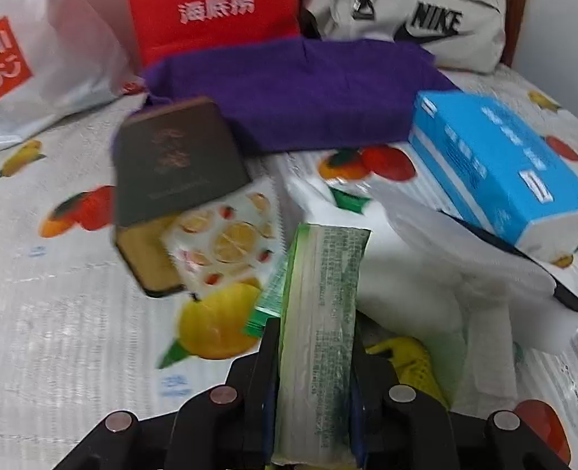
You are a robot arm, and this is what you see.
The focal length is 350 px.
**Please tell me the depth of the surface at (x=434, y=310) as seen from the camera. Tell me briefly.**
14.2 cm.

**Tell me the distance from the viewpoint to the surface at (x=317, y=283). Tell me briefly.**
About 9.8 cm.

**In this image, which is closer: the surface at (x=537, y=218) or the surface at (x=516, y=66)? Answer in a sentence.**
That's the surface at (x=537, y=218).

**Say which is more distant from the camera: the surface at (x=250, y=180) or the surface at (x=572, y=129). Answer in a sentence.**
My answer is the surface at (x=572, y=129).

